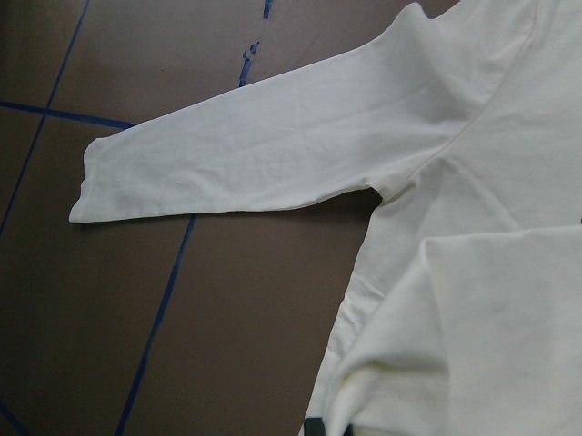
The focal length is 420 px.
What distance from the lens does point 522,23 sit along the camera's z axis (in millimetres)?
307

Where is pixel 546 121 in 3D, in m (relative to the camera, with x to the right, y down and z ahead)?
(0.172, -0.065, 0.284)

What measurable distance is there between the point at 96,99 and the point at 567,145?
0.575 meters

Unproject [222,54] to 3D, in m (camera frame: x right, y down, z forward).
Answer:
(-0.079, -0.185, 0.477)

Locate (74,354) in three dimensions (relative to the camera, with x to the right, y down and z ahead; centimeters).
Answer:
(-25.5, 16.2, 49.0)

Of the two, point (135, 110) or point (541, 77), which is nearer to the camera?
point (541, 77)

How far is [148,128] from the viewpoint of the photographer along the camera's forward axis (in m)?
0.517

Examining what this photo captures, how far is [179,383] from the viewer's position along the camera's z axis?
1.304 feet

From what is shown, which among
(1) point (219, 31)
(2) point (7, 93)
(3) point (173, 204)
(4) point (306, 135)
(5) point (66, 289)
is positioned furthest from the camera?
(2) point (7, 93)

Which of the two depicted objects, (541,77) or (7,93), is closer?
(541,77)

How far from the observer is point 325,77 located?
39.3 cm

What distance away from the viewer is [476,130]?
306 millimetres

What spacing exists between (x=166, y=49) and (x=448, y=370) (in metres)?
0.489

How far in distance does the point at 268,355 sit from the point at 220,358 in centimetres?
5.3

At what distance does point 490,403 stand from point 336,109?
0.840ft

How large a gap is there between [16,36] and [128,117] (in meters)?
0.472

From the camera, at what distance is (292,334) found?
0.347 m

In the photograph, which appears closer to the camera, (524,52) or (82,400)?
(524,52)

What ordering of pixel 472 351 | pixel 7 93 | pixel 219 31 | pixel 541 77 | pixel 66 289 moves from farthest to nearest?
pixel 7 93 → pixel 66 289 → pixel 219 31 → pixel 541 77 → pixel 472 351

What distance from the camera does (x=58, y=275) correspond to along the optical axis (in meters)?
0.545

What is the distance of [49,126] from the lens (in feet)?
2.148

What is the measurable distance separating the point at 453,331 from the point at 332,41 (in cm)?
28.1

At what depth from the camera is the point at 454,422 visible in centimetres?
25.0
